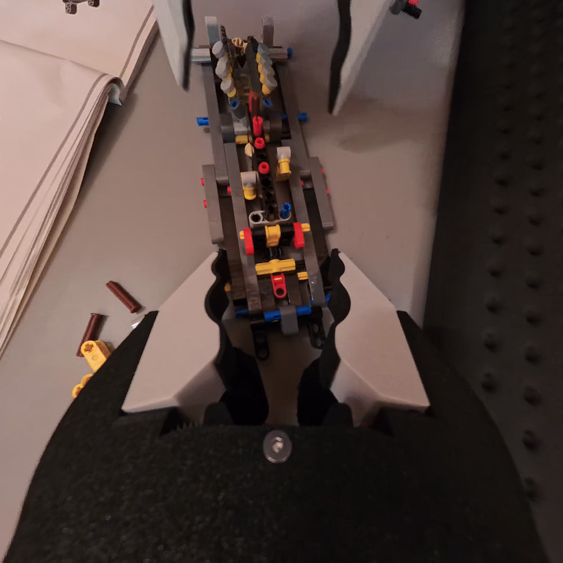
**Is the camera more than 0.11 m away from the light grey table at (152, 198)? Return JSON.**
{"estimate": true}

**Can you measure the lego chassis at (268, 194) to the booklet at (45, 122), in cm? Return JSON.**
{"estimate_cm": 15.2}

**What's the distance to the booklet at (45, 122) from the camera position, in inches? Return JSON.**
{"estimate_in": 5.9}

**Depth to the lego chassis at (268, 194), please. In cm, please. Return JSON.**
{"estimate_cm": 12.9}

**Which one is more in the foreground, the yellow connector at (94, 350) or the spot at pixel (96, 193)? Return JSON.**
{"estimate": "yellow connector at (94, 350)"}

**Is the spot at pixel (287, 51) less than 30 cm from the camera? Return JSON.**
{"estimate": true}

